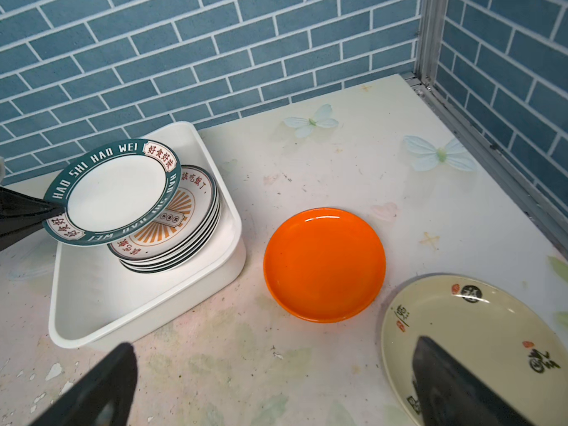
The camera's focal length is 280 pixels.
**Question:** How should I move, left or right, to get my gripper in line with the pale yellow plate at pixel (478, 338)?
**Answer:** The lateral correction needed for the pale yellow plate at pixel (478, 338) is to the right.

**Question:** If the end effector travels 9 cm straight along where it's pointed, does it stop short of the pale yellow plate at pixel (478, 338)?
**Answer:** Yes.

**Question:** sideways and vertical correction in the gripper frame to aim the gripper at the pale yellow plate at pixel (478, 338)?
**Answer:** The alignment correction needed for the pale yellow plate at pixel (478, 338) in the gripper frame is 20.9 cm right and 15.8 cm down.

